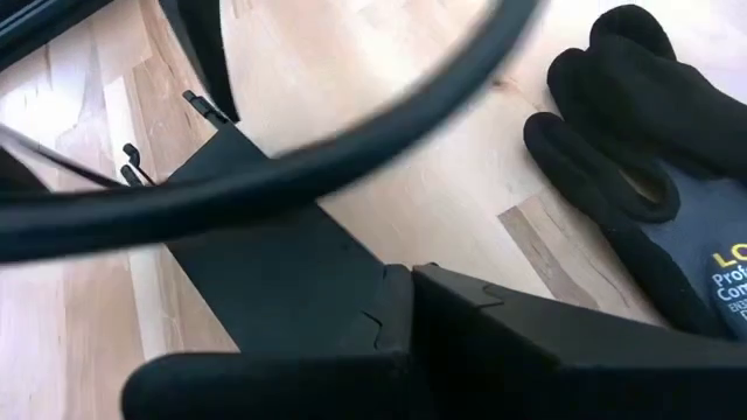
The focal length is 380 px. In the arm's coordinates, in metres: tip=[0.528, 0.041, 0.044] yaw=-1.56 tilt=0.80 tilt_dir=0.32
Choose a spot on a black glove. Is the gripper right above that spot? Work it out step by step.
Black glove: pixel (654, 153)
Spot straight below the gripper: (434, 303)
Error right in the image ≈ 0.084 m
Error up in the image ≈ 0.049 m
Image right, in the arm's axes = (cos(yaw), sin(yaw)) = (cos(-1.56), sin(-1.56)) = (0.011, -1.000)
Image up, in the arm's axes = (-sin(yaw), cos(yaw)) = (1.000, 0.011)
Move = error right × image right + error up × image up = 0.084 × (0.011, -1.000) + 0.049 × (1.000, 0.011) = (0.050, -0.083) m
New position = tip + move = (0.528, 0.041) + (0.050, -0.083) = (0.578, -0.042) m
Length of the move = √(0.050² + (-0.083)²) = 0.097 m
Lined up (within 0.02 m)? 0.097 ≥ 0.02, so no
